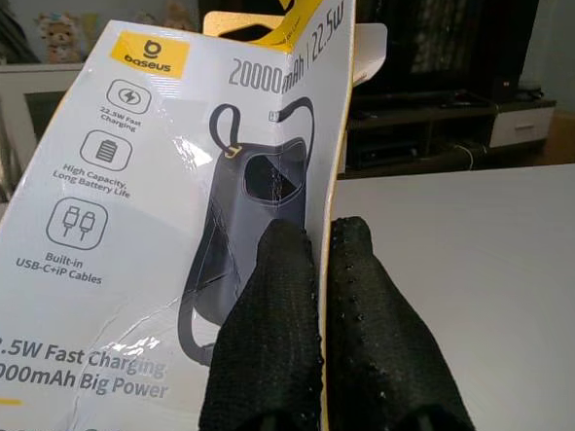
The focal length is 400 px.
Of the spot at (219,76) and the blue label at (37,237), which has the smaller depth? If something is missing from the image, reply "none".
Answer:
none
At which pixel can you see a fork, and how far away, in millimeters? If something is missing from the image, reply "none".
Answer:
none
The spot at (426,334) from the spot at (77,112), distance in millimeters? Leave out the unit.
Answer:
119
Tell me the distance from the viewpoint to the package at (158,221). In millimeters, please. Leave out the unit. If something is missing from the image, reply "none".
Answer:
123
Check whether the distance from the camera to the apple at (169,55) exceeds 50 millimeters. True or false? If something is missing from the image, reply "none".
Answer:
none
